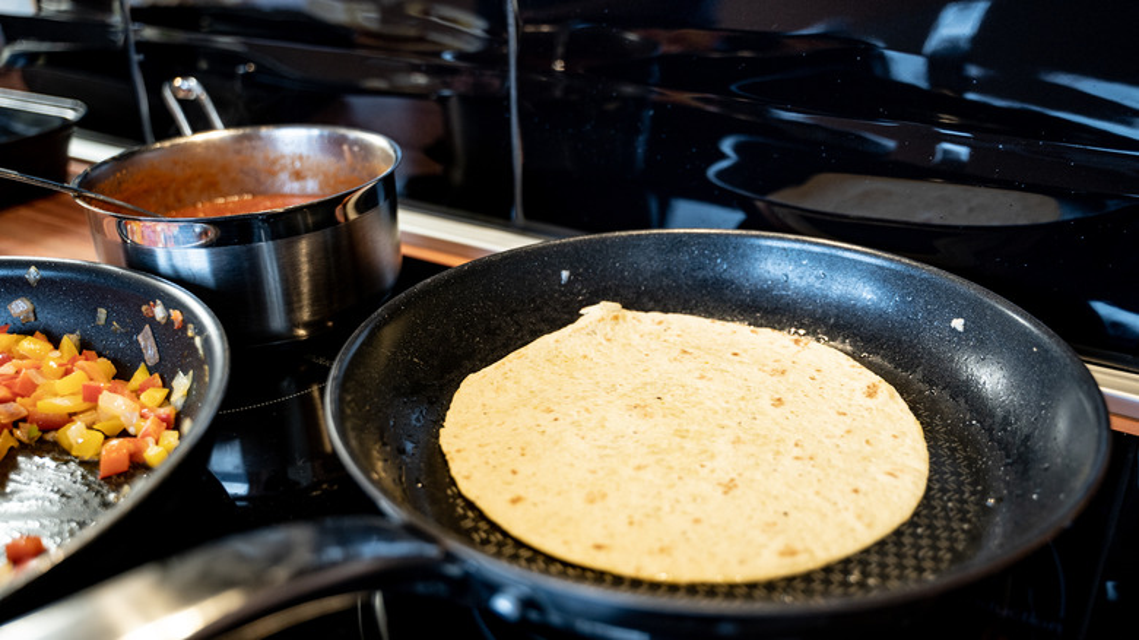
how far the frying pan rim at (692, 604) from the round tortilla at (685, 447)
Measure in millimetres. approx. 140mm
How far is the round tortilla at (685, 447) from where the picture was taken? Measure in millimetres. approx. 457mm
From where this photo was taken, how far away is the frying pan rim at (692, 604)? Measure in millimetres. approx. 320mm
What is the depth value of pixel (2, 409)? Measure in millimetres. approx. 480mm
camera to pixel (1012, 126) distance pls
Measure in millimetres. approx. 493mm
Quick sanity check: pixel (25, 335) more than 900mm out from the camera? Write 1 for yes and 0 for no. 0
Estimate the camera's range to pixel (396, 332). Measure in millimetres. approx. 482mm
